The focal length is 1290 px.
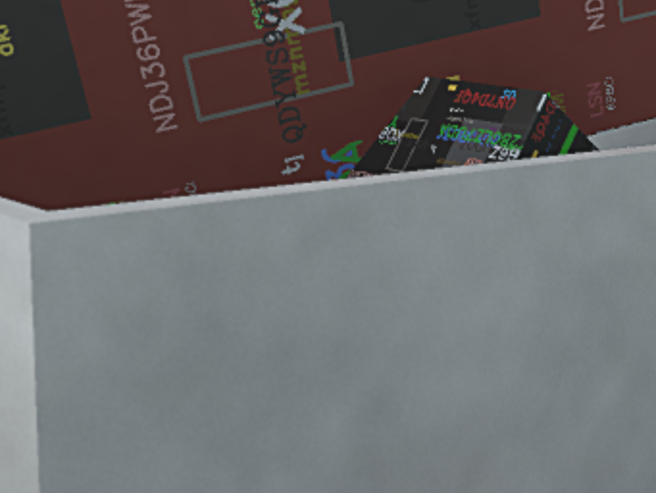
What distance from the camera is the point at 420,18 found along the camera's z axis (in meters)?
0.402

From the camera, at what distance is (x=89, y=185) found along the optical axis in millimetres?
388

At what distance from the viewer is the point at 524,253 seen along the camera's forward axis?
0.325 m

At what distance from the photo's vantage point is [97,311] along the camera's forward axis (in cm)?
24.7

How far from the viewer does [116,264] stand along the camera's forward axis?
9.75 inches

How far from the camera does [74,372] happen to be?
0.806 feet

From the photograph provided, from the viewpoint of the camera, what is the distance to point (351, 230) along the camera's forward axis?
285mm
